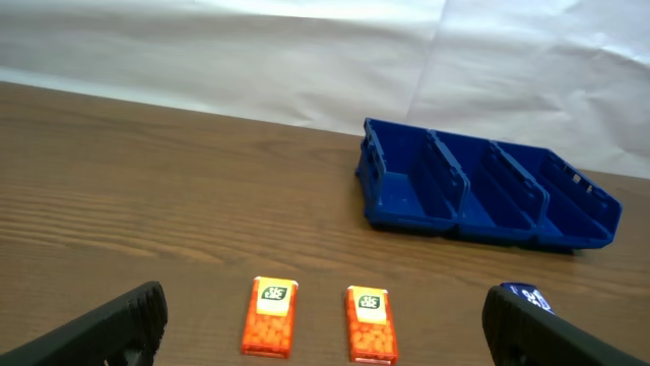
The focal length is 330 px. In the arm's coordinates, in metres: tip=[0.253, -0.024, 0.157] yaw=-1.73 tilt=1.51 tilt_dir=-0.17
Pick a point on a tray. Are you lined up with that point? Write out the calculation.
Tray: at (488, 188)
Where the gripper would land if lowered straight down: below the picture
Offset right in the picture ~ 0.250 m
Offset up in the picture ~ 0.353 m
Picture right, in the arm's axes = (cos(yaw), sin(yaw)) = (cos(-1.73), sin(-1.73)) = (-0.159, -0.987)
Picture up, in the arm's axes = (-sin(yaw), cos(yaw)) = (0.987, -0.159)
Move = offset right * picture right + offset up * picture up = 0.250 * (-0.159, -0.987) + 0.353 * (0.987, -0.159) = (0.309, -0.303) m
Goal = tip + move = (0.253, -0.024) + (0.309, -0.303) = (0.562, -0.327) m
Length of the move = sqrt(0.309**2 + (-0.303)**2) = 0.433 m
Lined up (within 0.02 m)? 0.433 >= 0.02, so no
